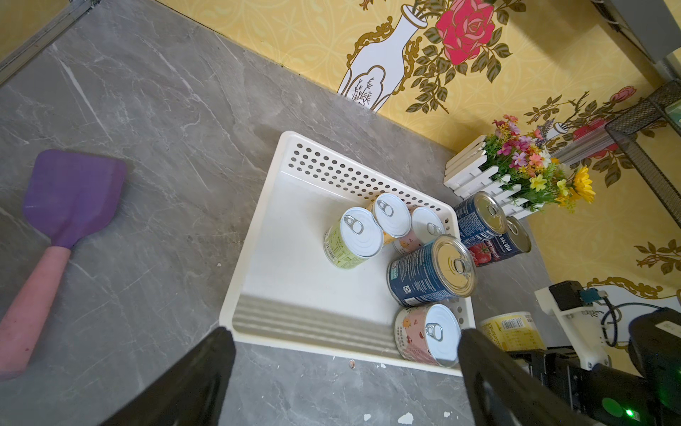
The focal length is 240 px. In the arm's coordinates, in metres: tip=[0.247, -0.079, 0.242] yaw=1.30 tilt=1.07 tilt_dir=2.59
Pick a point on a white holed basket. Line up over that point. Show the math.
White holed basket: pixel (296, 304)
Where the gripper would land: (249, 351)
Offset right in the image: about 0.053 m
Offset up in the image: about 0.054 m
Image right, in the arm's axes = (cos(yaw), sin(yaw)) = (cos(1.30), sin(1.30)) = (0.267, 0.964)
Image up, in the arm's axes = (-sin(yaw), cos(yaw)) = (-0.964, 0.267)
Move = offset right * image right + offset up * image up = 0.053 * (0.267, 0.964) + 0.054 * (-0.964, 0.267) = (-0.038, 0.066) m
New position = tip + move = (0.247, -0.079) + (-0.038, 0.066) = (0.209, -0.013) m
Distance to move = sqrt((-0.038)^2 + 0.066^2) = 0.076 m
Lined up already (within 0.02 m)? 0.076 >= 0.02, so no
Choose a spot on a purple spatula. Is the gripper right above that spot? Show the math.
Purple spatula: pixel (76, 182)
Where the gripper would land: (249, 351)
Offset right in the image: about -0.215 m
Offset up in the image: about 0.152 m
Image right, in the arm's axes = (cos(yaw), sin(yaw)) = (cos(1.30), sin(1.30)) = (0.267, 0.964)
Image up, in the arm's axes = (-sin(yaw), cos(yaw)) = (-0.964, 0.267)
Move = offset right * image right + offset up * image up = -0.215 * (0.267, 0.964) + 0.152 * (-0.964, 0.267) = (-0.204, -0.167) m
New position = tip + move = (0.247, -0.079) + (-0.204, -0.167) = (0.043, -0.246) m
Distance to move = sqrt((-0.204)^2 + (-0.167)^2) = 0.264 m
Lined up (within 0.02 m)? 0.264 >= 0.02, so no
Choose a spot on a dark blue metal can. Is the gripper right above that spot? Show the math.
Dark blue metal can: pixel (481, 218)
Where the gripper would land: (249, 351)
Offset right in the image: about 0.354 m
Offset up in the image: about 0.199 m
Image right, in the arm's axes = (cos(yaw), sin(yaw)) = (cos(1.30), sin(1.30)) = (0.267, 0.964)
Image up, in the arm's axes = (-sin(yaw), cos(yaw)) = (-0.964, 0.267)
Move = offset right * image right + offset up * image up = 0.354 * (0.267, 0.964) + 0.199 * (-0.964, 0.267) = (-0.097, 0.394) m
New position = tip + move = (0.247, -0.079) + (-0.097, 0.394) = (0.150, 0.315) m
Distance to move = sqrt((-0.097)^2 + 0.394^2) = 0.406 m
Lined up (within 0.02 m)? 0.406 >= 0.02, so no
